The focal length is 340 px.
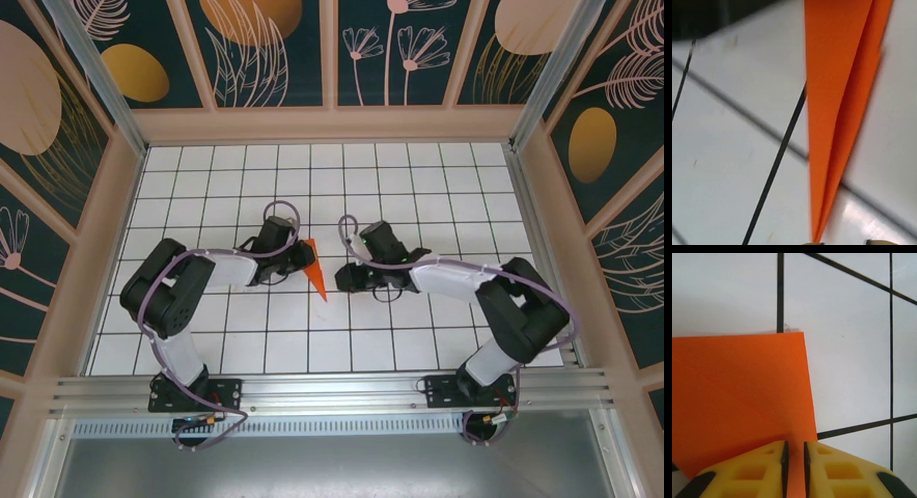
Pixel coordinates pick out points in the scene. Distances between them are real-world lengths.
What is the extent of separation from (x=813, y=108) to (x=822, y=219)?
51mm

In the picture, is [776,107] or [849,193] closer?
[849,193]

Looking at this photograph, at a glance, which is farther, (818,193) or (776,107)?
(776,107)

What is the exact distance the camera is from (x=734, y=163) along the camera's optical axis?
19.9cm

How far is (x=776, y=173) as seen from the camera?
0.177 metres

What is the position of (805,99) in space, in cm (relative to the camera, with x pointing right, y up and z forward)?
(0.6, 1.1, 16.6)

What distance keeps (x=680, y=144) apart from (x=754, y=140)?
0.072 m

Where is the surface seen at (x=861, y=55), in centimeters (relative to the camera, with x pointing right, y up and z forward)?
(2.9, 2.9, 14.4)

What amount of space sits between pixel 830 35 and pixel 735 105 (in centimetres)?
7.4

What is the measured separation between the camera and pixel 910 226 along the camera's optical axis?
12.8 centimetres

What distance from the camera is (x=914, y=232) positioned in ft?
0.417

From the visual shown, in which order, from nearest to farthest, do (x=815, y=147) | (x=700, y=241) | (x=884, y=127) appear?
(x=884, y=127) → (x=815, y=147) → (x=700, y=241)

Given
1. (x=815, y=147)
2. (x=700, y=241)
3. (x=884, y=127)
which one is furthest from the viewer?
(x=700, y=241)

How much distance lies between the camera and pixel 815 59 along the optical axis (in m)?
0.161

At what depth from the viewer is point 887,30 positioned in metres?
0.139

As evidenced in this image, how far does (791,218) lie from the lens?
0.553 ft

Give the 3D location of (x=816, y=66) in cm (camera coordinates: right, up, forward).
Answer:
(1.0, 2.6, 16.1)

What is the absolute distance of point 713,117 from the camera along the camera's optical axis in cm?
21.2

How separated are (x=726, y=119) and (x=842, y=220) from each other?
0.094 meters

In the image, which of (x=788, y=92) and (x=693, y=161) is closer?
(x=788, y=92)

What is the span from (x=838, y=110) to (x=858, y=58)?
0.96 inches

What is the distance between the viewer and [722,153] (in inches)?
8.12

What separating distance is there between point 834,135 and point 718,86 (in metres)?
0.091
